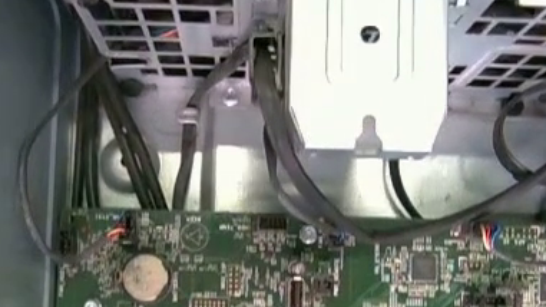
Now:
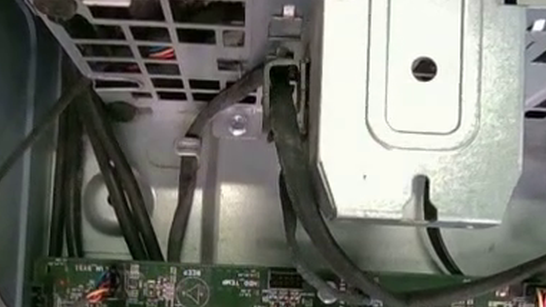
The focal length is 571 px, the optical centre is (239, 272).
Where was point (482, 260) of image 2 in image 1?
[439, 207]
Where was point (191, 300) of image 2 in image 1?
[193, 242]
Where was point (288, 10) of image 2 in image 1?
out of view
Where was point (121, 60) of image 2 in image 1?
[133, 39]
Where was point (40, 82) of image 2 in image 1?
[64, 61]
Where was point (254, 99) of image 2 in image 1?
[243, 73]
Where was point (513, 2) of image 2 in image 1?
out of view
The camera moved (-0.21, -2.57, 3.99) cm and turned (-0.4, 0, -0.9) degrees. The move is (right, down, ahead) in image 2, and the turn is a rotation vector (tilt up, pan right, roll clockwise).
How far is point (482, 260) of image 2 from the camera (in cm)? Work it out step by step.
In image 1: (439, 207)
Lens distortion: small
Corrected for the turn = (439, 207) rotated by (0.4, 0, 0.9) degrees = (440, 206)
Parallax in y = 206 - 260 = -54 px
Pixels from centre = 206 - 272 = -66 px
Depth = (focal length * move down - pixels from centre * move ahead) / parallax = (571 * (-2.57) - (-66) * 3.99) / (-54) = (-1467.47 - (-263.34)) / (-54) = -1204.13 / (-54) = 22.3 cm
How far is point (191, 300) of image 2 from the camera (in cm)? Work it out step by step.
In image 1: (193, 242)
Lens distortion: small
Corrected for the turn = (193, 242) rotated by (0.4, 0, 0.9) degrees = (193, 237)
Parallax in y = 237 - 300 = -63 px
Pixels from centre = 237 - 272 = -35 px
Depth = (focal length * move down - pixels from centre * move ahead) / parallax = (571 * (-2.57) - (-35) * 3.99) / (-63) = (-1467.47 - (-139.65)) / (-63) = -1327.82 / (-63) = 21.1 cm
